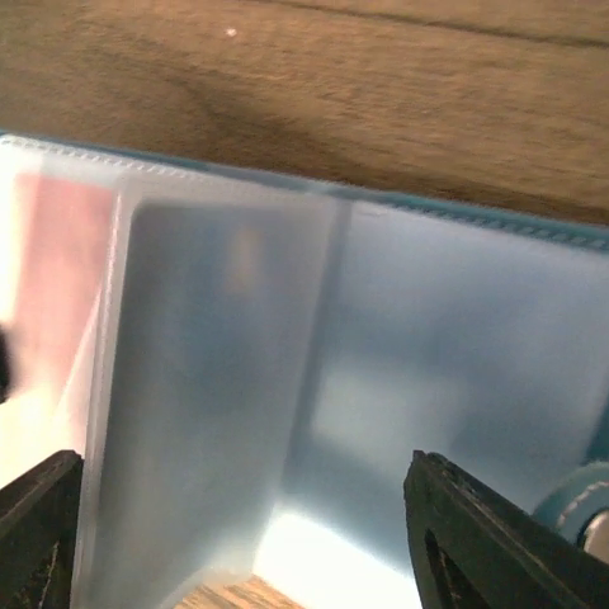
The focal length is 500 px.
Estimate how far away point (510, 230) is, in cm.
10.5
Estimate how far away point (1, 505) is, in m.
0.071
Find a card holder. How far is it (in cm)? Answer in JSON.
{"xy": [476, 335], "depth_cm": 10.8}
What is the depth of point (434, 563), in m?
0.085
